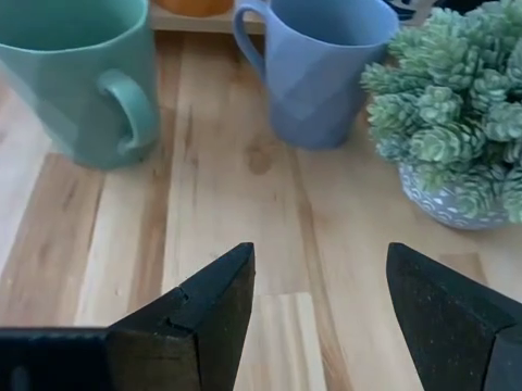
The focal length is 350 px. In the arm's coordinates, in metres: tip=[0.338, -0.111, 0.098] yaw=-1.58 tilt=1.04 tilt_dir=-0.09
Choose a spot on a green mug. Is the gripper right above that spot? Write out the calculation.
Green mug: at (85, 98)
Going straight down, the gripper lands at: (287, 357)
Offset right in the picture ≈ -0.123 m
Offset up in the picture ≈ 0.113 m
Picture right, in the arm's axes = (cos(yaw), sin(yaw)) = (cos(-1.58), sin(-1.58)) = (-0.009, -1.000)
Picture up, in the arm's axes = (-sin(yaw), cos(yaw)) = (1.000, -0.009)
Move = offset right × picture right + offset up × picture up = -0.123 × (-0.009, -1.000) + 0.113 × (1.000, -0.009) = (0.114, 0.122) m
New position = tip + move = (0.338, -0.111) + (0.114, 0.122) = (0.452, 0.011) m
Length of the move = √(0.114² + 0.122²) = 0.167 m
Lined up (within 0.02 m)? 0.167 ≥ 0.02, so no
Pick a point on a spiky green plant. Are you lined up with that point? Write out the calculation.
Spiky green plant: at (502, 88)
Going straight down, the gripper lands at: (287, 357)
Offset right in the picture ≈ 0.093 m
Offset up in the picture ≈ 0.097 m
Picture right, in the arm's axes = (cos(yaw), sin(yaw)) = (cos(-1.58), sin(-1.58)) = (-0.009, -1.000)
Picture up, in the arm's axes = (-sin(yaw), cos(yaw)) = (1.000, -0.009)
Move = offset right × picture right + offset up × picture up = 0.093 × (-0.009, -1.000) + 0.097 × (1.000, -0.009) = (0.096, -0.094) m
New position = tip + move = (0.338, -0.111) + (0.096, -0.094) = (0.434, -0.205) m
Length of the move = √(0.096² + (-0.094)²) = 0.134 m
Lined up (within 0.02 m)? 0.134 ≥ 0.02, so no
